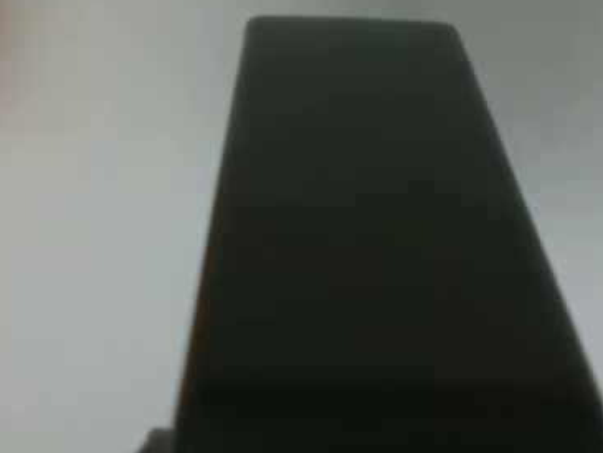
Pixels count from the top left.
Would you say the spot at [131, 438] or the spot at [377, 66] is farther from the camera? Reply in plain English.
Looks like the spot at [131, 438].
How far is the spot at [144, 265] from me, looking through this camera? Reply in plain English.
238 mm or so.
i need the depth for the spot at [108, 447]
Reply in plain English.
265 mm or so.
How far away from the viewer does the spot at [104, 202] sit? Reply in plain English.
Approximately 231 mm.
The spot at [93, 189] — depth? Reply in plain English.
Around 230 mm.
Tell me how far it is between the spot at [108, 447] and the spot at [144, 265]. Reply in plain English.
About 57 mm.
